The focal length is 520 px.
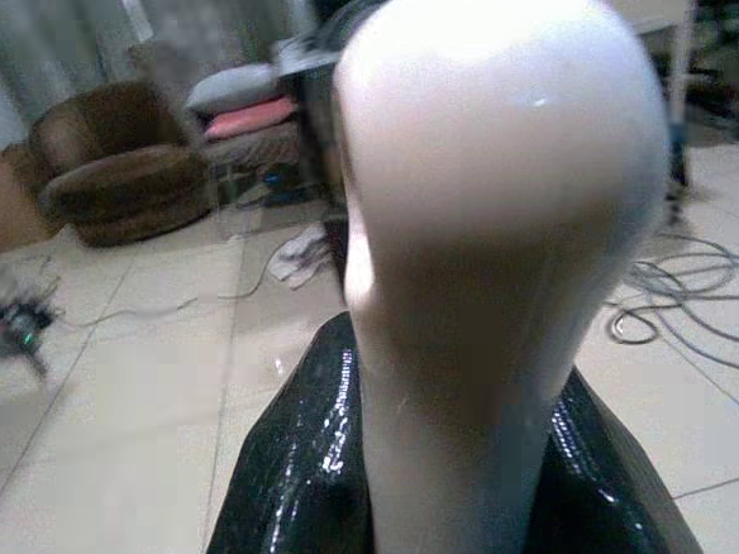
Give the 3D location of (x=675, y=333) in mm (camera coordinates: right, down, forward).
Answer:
(667, 123, 1097)

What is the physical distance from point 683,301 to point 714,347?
0.161 m

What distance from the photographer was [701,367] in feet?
3.304

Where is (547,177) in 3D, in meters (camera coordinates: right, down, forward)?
(0.020, -0.011, 0.057)

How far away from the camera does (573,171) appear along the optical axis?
0.057 m

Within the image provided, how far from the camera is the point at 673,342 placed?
3.535 ft

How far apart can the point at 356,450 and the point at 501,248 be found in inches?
1.11

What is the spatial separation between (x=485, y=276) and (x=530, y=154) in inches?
0.56

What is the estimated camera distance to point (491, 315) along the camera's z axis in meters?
0.060

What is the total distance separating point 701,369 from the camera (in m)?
1.001

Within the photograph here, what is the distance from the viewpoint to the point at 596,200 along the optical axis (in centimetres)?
5.8

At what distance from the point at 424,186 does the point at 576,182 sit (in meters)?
0.017

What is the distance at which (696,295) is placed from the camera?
118.3 cm

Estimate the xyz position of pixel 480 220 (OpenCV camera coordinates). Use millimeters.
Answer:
(13, -6, 58)

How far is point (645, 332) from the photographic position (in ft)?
3.678

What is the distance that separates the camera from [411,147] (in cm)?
5.8
